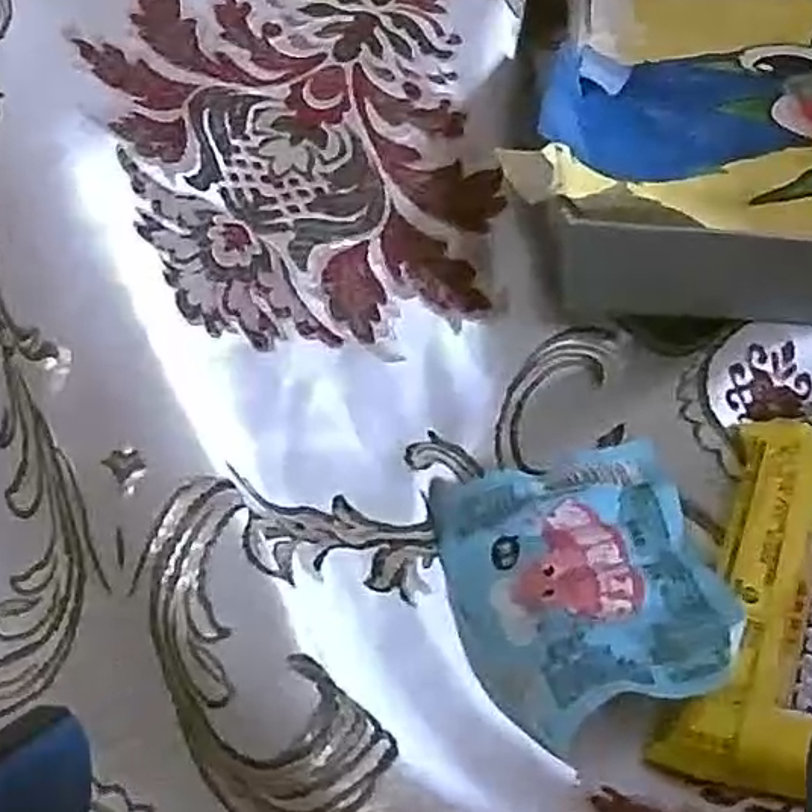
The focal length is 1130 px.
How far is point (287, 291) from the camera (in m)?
0.339
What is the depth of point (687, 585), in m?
0.277
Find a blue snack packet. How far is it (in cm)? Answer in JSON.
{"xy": [579, 587], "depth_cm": 27.6}
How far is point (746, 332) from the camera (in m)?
0.342
